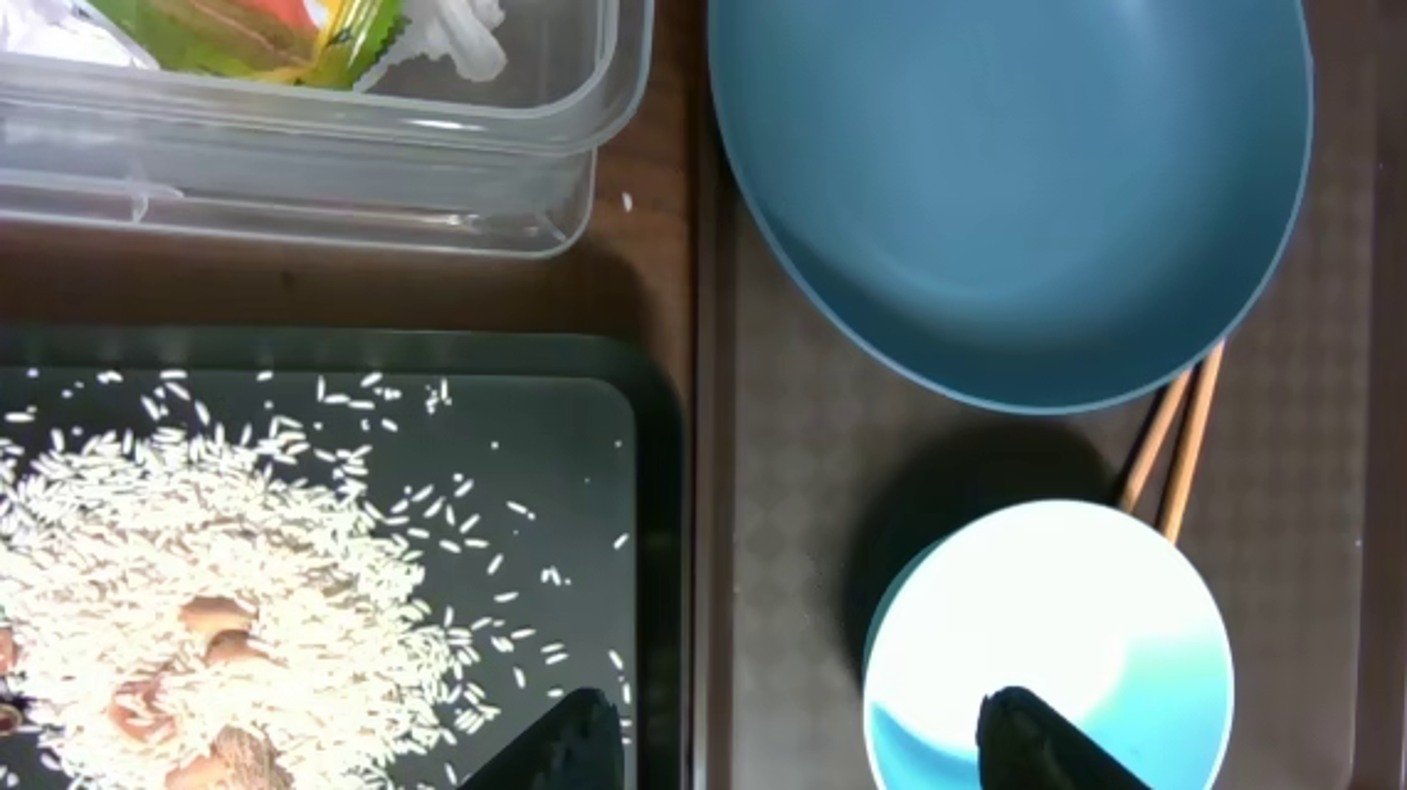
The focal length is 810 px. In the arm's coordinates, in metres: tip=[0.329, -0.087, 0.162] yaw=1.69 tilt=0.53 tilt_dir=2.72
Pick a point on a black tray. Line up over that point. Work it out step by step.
Black tray: pixel (554, 406)
Going straight down, the gripper lands at: (638, 546)
Offset right in the picture ≈ -0.026 m
Offset up in the picture ≈ 0.043 m
Picture right, in the arm's axes = (cos(yaw), sin(yaw)) = (cos(1.69), sin(1.69)) = (-0.119, 0.993)
Picture up, in the arm's axes = (-sin(yaw), cos(yaw)) = (-0.993, -0.119)
Move = offset right × picture right + offset up × picture up = -0.026 × (-0.119, 0.993) + 0.043 × (-0.993, -0.119) = (-0.040, -0.031) m
Goal = tip + move = (0.329, -0.087) + (-0.040, -0.031) = (0.289, -0.118) m
Distance to move = √((-0.040)² + (-0.031)²) = 0.051 m
Lined up before moving (within 0.02 m)? 0.051 ≥ 0.02, so no
